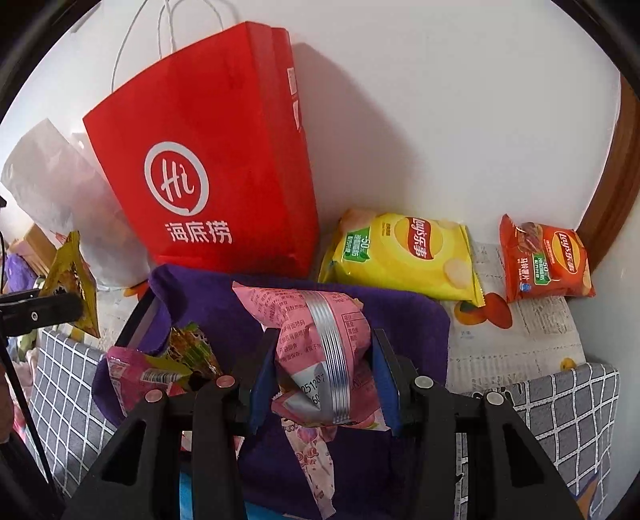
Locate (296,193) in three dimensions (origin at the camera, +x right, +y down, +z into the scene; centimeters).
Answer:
(-2.7, -7.6, 22.8)

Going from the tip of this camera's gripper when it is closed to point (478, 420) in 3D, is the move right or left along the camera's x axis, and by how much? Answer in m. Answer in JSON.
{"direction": "right", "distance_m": 0.050}

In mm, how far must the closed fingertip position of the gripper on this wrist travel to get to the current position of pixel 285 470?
132

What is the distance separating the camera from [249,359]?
9.1 centimetres

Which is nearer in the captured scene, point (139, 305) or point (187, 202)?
point (187, 202)

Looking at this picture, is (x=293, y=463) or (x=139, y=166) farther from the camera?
(x=139, y=166)

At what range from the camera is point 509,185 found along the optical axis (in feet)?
0.813

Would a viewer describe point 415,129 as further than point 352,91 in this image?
Yes

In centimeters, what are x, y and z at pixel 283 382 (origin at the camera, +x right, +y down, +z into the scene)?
(-1.8, 4.8, 10.0)

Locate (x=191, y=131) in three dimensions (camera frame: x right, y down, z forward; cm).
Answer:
(-10.8, -11.4, 15.4)

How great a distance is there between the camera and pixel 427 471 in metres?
0.041

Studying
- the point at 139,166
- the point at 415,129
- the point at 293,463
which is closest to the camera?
the point at 293,463

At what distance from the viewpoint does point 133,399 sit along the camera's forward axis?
0.444ft

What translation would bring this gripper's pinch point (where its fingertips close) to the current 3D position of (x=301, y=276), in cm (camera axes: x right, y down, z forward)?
(-2.7, -3.3, 14.0)

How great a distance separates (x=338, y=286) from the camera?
24.6 centimetres

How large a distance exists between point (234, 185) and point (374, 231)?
0.159 meters

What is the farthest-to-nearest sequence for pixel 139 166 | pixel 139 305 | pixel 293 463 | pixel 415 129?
pixel 139 305 → pixel 415 129 → pixel 139 166 → pixel 293 463

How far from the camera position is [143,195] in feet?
0.688

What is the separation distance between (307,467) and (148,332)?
25.0 centimetres

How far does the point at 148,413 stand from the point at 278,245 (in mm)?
194

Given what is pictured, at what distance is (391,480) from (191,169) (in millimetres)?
309

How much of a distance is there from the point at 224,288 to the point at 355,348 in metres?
0.216

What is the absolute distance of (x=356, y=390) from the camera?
0.100 meters

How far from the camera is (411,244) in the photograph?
10.35 inches

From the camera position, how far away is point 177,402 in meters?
0.067

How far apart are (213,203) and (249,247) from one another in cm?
5.9

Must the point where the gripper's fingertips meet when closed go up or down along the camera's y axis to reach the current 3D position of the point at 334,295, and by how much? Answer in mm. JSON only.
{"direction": "up", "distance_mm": 25}
